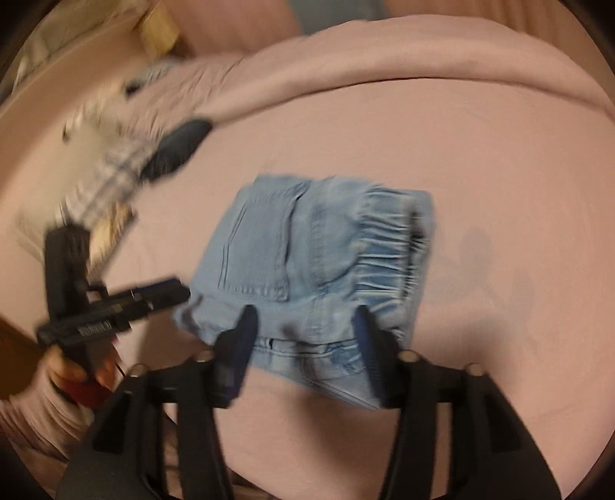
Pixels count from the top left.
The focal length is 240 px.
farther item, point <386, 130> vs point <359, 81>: point <359, 81>
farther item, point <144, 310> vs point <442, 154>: point <442, 154>
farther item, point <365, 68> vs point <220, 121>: point <220, 121>
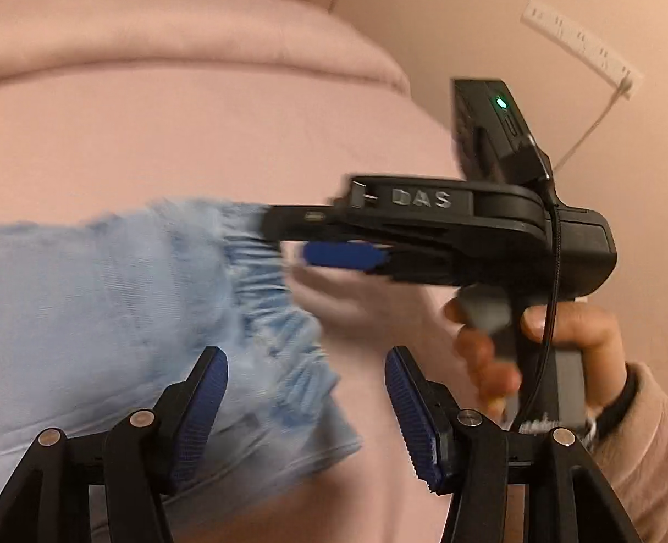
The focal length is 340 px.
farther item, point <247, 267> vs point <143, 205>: point <143, 205>
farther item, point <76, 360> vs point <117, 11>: point <117, 11>
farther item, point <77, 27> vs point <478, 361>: point <77, 27>
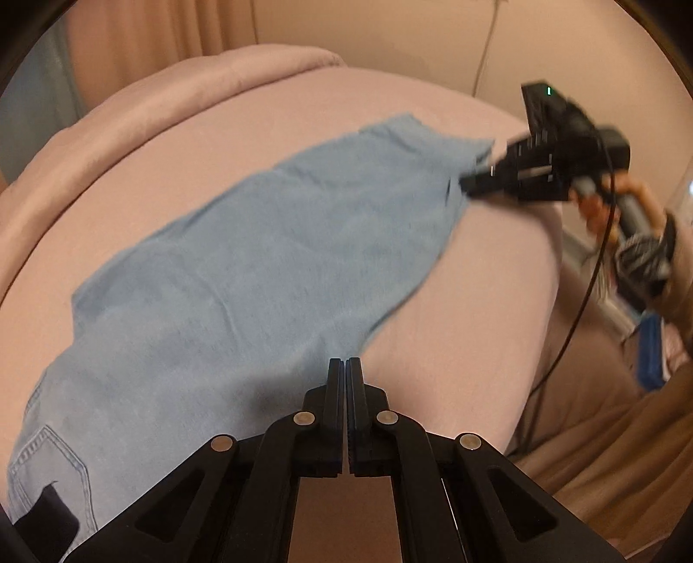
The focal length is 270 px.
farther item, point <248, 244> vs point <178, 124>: point <178, 124>
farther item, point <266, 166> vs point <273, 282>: point <266, 166>
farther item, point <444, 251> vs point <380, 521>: point <444, 251>
